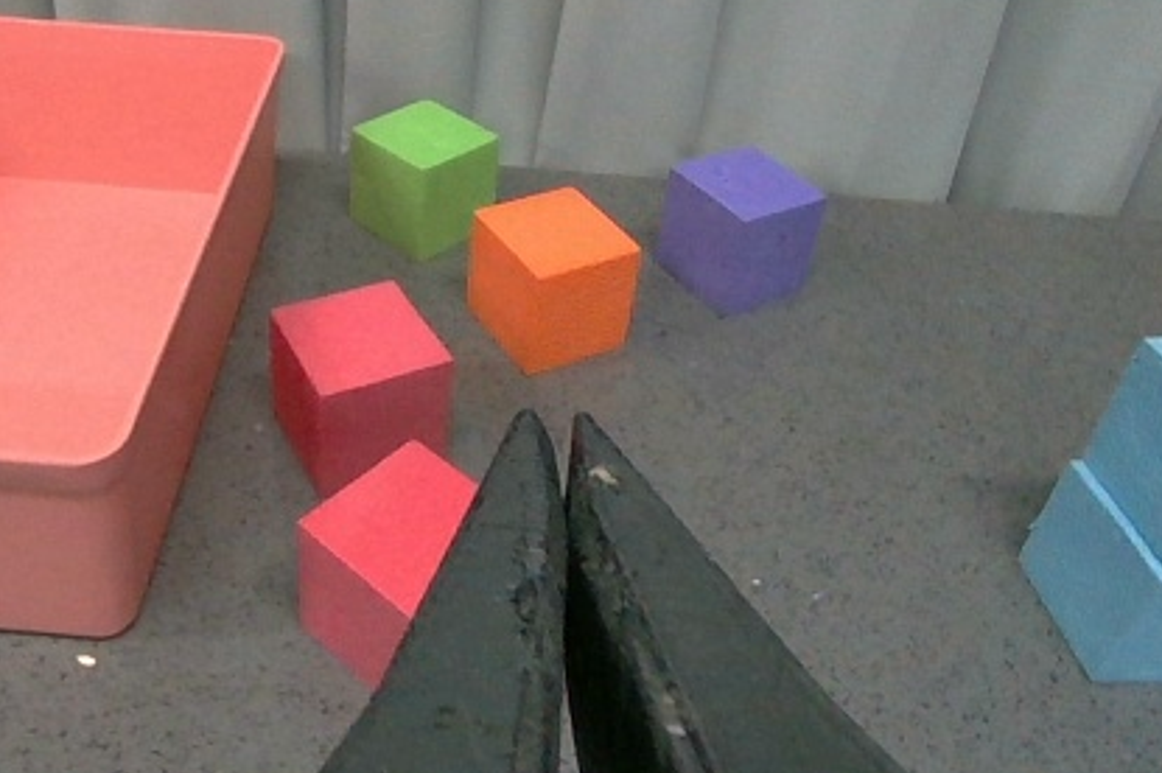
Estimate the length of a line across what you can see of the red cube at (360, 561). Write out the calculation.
True size ≈ 7.9 cm
Edge pixels: (318, 639), (424, 445)
Size in the image = √((424 - 318)² + (639 - 445)²) = 221 px
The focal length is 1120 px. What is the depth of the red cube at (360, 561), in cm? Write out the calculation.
Distance = focal length × true size / size in the image = 1120 × 7.9 / 221 = 40.0 cm
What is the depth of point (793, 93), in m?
0.690
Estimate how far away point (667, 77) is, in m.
0.681
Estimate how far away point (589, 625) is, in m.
0.081
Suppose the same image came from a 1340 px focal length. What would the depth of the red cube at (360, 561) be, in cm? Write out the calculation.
Distance = focal length × true size / size in the image = 1340 × 7.9 / 221 = 47.9 cm
